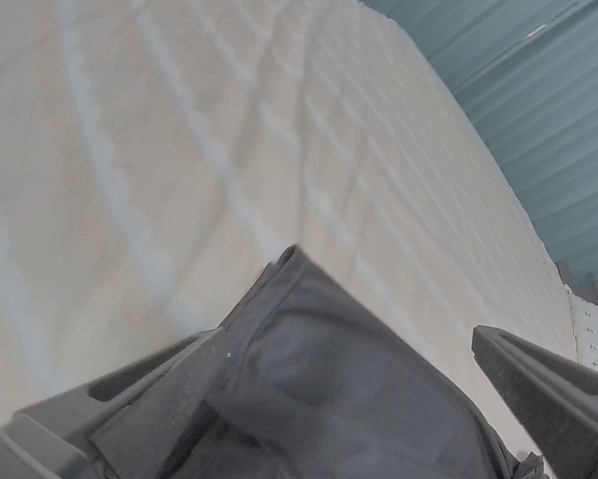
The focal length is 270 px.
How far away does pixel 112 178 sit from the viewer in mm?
150

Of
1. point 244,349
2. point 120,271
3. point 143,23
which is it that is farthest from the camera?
point 143,23

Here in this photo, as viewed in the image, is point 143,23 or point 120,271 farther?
point 143,23

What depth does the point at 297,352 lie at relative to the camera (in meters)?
0.17

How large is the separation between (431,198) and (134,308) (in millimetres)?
409

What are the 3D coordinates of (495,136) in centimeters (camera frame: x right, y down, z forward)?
(109.4, -56.0, 118.0)

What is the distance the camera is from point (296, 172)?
9.09 inches

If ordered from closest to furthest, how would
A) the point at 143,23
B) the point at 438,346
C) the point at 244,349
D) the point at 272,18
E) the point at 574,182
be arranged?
the point at 244,349, the point at 143,23, the point at 438,346, the point at 272,18, the point at 574,182

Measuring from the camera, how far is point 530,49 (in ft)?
2.74

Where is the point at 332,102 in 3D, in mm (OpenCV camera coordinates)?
(40, -179, 321)

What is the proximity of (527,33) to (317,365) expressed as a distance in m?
1.73

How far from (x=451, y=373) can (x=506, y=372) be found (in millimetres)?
262

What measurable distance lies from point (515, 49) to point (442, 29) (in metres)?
0.43

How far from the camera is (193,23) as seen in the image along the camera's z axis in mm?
232

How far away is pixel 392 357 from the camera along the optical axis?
22.1 centimetres

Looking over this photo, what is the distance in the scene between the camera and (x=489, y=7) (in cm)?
86.1

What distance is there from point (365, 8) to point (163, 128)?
2.925 ft

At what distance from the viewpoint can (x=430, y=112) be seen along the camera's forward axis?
0.59 metres

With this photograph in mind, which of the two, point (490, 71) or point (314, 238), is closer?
point (314, 238)

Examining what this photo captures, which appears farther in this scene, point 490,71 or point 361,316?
point 490,71

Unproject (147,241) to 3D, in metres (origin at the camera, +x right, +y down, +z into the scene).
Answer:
(-0.090, 0.003, 0.153)

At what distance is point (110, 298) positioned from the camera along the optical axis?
132 millimetres

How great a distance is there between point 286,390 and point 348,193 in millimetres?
191
